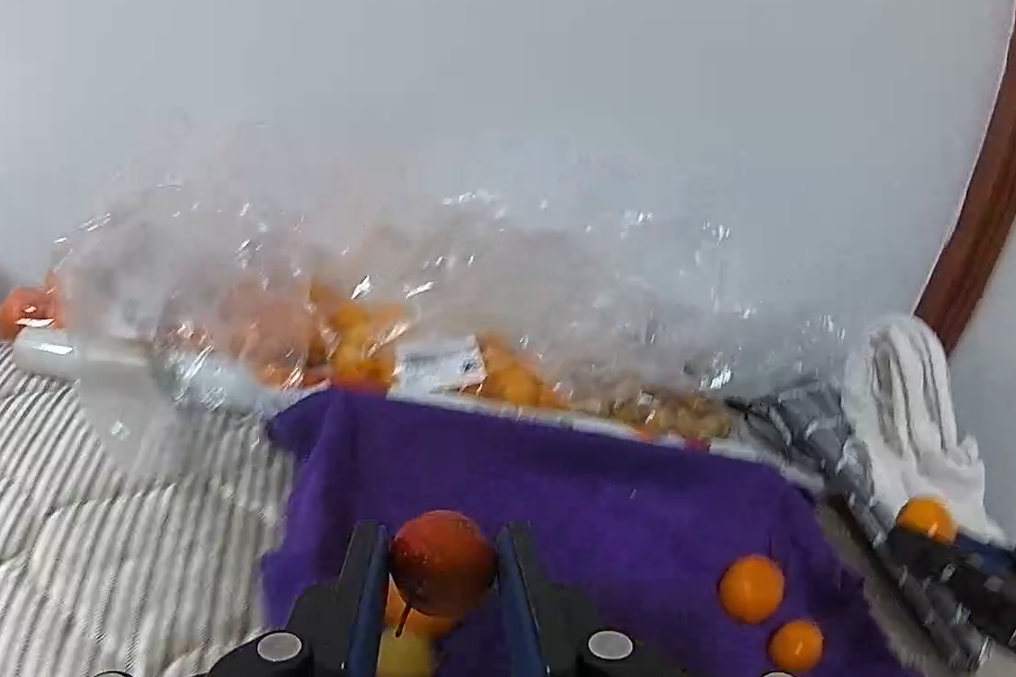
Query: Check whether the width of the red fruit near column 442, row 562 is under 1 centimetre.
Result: no
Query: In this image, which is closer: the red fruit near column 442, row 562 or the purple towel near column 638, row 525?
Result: the red fruit
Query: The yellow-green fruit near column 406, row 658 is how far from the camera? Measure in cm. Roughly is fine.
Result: 20 centimetres
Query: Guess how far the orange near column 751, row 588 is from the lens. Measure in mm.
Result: 273 millimetres
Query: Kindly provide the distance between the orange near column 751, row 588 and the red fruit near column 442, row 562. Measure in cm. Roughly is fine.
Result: 24 centimetres
